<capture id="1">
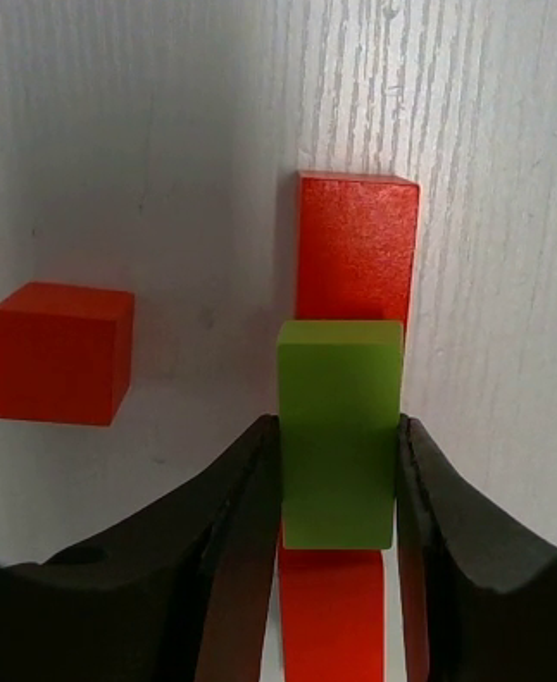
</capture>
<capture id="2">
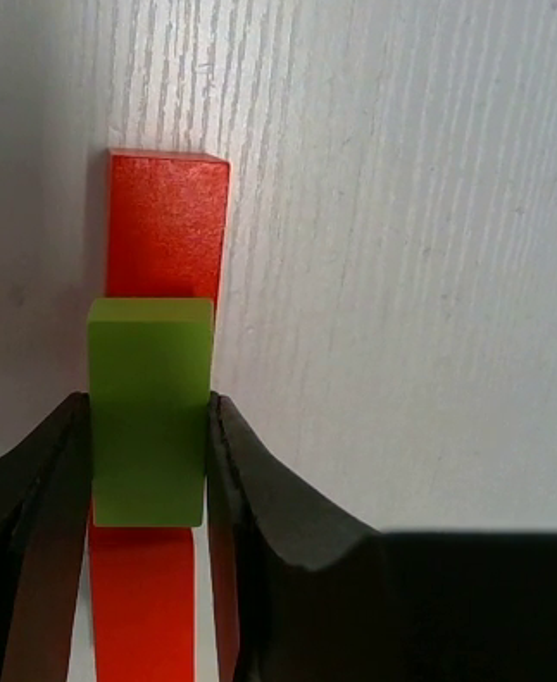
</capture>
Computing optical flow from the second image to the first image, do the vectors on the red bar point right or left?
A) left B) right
B
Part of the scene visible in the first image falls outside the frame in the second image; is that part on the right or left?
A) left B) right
A
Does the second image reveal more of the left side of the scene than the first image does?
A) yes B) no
B
